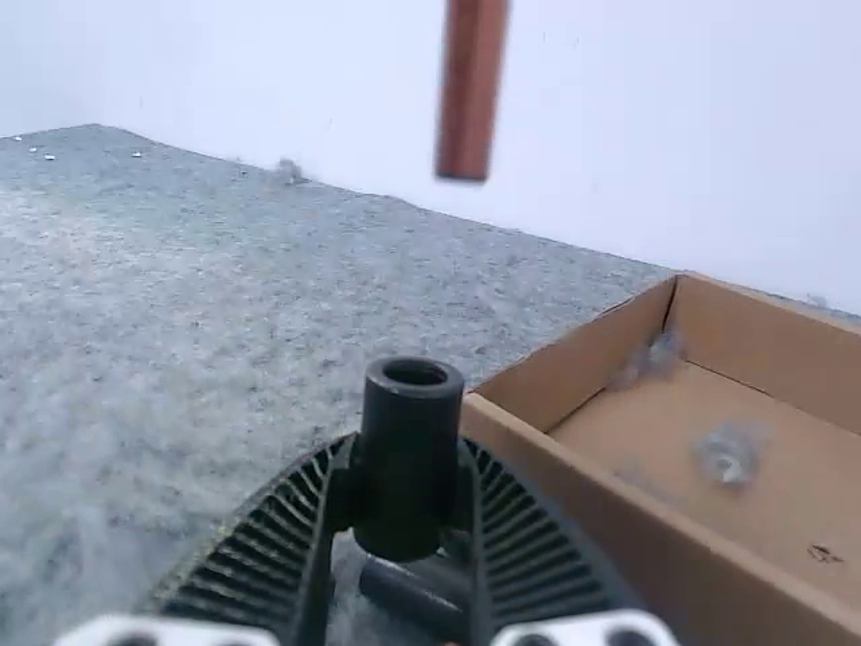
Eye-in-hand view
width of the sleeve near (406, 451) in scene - 1.9 centimetres
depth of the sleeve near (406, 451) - 10.8 centimetres
